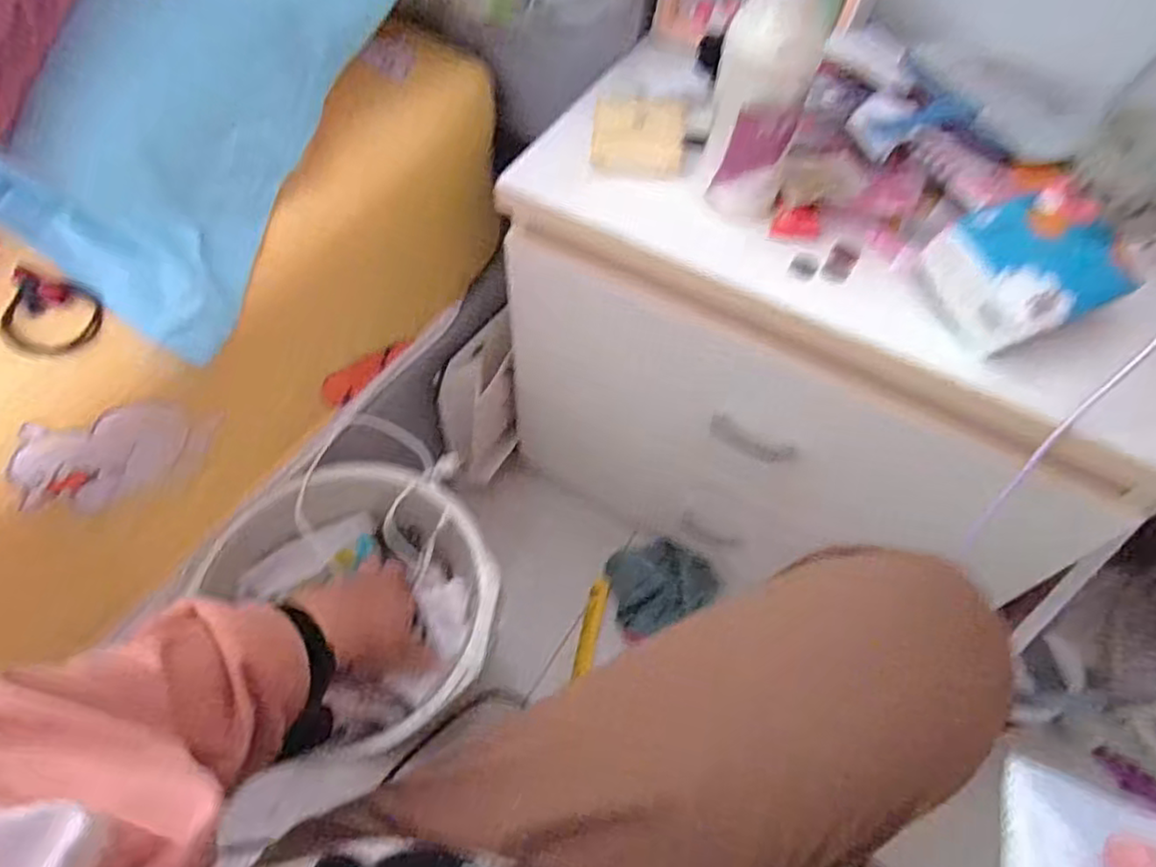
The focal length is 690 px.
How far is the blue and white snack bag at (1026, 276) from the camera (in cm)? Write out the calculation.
Endpoints: (935, 310), (1112, 227)
Actual size ≈ 12.7 cm
Size in the image = √((1112 − 935)² + (310 − 227)²) = 195 px
Distance from the camera = focal length × actual size / size in the image = 690 × 12.7 / 195 = 44.9 cm
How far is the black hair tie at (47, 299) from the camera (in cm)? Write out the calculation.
Endpoints: (7, 304), (97, 335)
Actual size ≈ 6.1 cm
Size in the image = √((97 − 7)² + (335 − 304)²) = 95 px
Distance from the camera = focal length × actual size / size in the image = 690 × 6.1 / 95 = 44.3 cm
